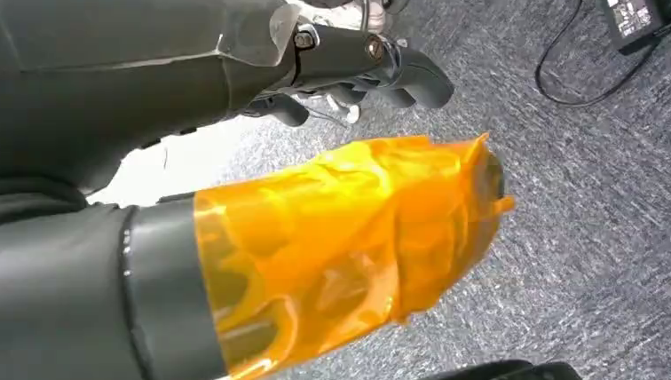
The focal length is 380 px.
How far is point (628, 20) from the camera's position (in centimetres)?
41.8

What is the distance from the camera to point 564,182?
1.603 ft

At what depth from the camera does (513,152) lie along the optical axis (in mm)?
551

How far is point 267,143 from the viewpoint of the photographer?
118.2 centimetres

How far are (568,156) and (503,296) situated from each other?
0.719 ft

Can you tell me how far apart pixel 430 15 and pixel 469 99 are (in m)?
0.21

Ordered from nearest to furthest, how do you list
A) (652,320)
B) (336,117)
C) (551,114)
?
(652,320)
(551,114)
(336,117)

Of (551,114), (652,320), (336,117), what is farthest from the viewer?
(336,117)

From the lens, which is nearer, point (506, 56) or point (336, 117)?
point (506, 56)

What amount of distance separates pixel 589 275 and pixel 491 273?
138mm

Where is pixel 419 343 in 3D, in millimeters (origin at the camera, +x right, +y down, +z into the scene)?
(146, 266, 647)

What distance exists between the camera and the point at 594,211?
0.46 meters

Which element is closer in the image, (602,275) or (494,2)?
(602,275)

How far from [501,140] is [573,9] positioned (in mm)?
195

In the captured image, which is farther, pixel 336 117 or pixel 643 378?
pixel 336 117

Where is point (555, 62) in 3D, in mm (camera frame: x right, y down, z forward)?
(303, -176, 509)

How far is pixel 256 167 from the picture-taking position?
1.21 m

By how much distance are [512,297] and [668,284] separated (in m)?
0.19

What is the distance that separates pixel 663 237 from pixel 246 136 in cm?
114.6

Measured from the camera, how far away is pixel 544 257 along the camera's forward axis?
504mm

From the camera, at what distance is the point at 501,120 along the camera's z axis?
57.4cm

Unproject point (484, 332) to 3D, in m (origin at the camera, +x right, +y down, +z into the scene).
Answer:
(0.227, 0.218, 0.565)

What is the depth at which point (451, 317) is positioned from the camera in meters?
0.61
